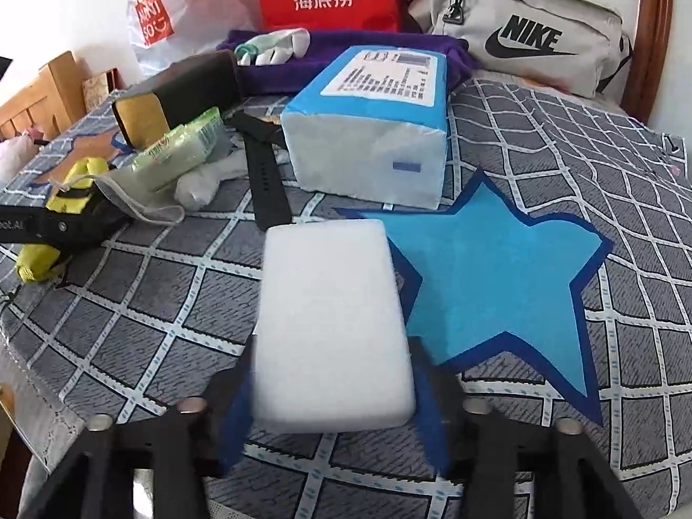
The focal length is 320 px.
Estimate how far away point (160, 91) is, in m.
0.220
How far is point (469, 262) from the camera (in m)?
0.151
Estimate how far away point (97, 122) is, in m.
0.364
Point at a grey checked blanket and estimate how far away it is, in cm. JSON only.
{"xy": [157, 309], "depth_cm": 14.9}
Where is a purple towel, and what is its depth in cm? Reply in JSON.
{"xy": [288, 77], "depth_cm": 29.5}
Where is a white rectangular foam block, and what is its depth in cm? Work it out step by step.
Location: (332, 354)
Endpoints: (256, 330), (403, 322)
Span in the image = √((403 - 256)² + (330 - 322)²) = 147 px
True span ≈ 4.9 cm
Distance = focal length · true span / span in the image = 320 · 4.9 / 147 = 10.7 cm
